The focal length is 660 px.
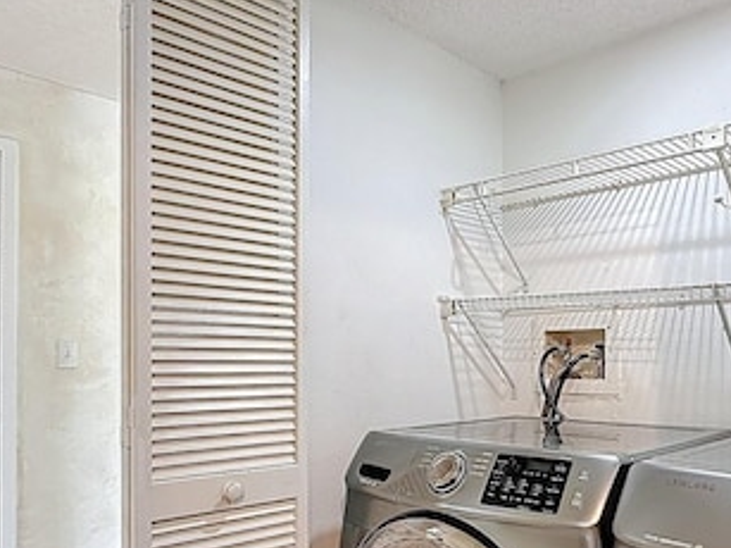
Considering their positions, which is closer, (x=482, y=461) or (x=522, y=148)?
(x=482, y=461)

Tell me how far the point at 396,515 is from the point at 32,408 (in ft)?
7.70

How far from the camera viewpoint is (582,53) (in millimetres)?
2304

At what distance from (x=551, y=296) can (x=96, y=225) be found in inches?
95.2

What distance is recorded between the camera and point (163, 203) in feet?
4.90

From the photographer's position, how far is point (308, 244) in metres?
1.81

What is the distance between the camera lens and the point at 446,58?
238 cm

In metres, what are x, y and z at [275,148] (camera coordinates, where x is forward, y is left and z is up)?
(1.70, 0.21, 0.28)

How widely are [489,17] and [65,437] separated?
2659 mm

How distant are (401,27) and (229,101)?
829 millimetres

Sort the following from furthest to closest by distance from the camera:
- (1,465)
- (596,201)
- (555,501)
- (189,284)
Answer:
(1,465)
(596,201)
(189,284)
(555,501)

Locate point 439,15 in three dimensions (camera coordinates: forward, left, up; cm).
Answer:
(217, -24, 76)

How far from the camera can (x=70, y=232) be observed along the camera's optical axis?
3.42 metres

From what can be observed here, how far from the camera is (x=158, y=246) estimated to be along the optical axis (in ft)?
4.81

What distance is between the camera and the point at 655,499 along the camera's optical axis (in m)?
1.08

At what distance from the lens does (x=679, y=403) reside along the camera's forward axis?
185 centimetres

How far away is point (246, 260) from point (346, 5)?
0.92 m

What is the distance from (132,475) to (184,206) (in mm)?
586

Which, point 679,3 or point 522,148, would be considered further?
point 522,148

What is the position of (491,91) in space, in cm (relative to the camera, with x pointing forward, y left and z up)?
(253, -48, 64)

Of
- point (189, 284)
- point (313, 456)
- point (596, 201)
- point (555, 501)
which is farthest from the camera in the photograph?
point (596, 201)

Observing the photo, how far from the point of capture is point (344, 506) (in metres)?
1.78

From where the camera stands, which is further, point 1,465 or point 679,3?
point 1,465
